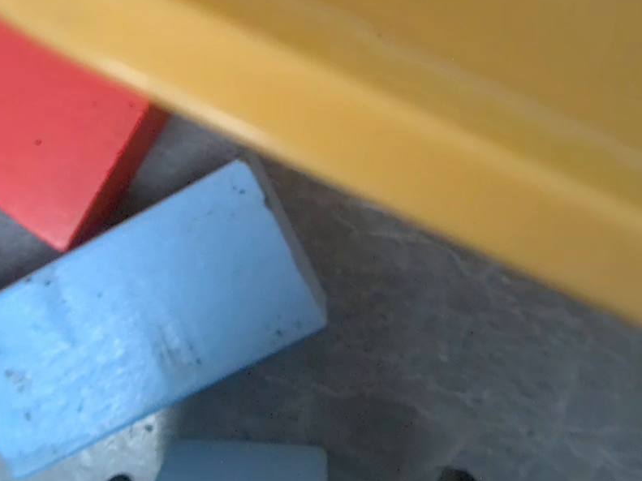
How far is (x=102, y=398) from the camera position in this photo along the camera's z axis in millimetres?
91

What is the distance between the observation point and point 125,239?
0.280 ft

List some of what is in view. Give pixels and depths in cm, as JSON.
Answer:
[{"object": "oblong blue brick", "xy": [127, 315], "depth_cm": 8.8}]

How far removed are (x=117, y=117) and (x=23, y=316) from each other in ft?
0.11

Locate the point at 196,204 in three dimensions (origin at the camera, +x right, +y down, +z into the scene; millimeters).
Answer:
(-20, -5, 84)

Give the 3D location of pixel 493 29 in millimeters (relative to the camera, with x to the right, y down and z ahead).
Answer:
(28, -33, 90)

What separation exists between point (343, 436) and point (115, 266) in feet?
0.17

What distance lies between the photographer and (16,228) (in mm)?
100

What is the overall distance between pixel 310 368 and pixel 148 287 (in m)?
0.04

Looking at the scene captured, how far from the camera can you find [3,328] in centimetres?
8.8

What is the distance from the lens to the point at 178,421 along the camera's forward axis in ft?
0.35

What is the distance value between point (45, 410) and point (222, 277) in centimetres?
3.7

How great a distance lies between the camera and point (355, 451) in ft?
0.36

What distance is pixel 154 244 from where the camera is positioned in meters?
0.09

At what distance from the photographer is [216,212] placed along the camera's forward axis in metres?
0.08
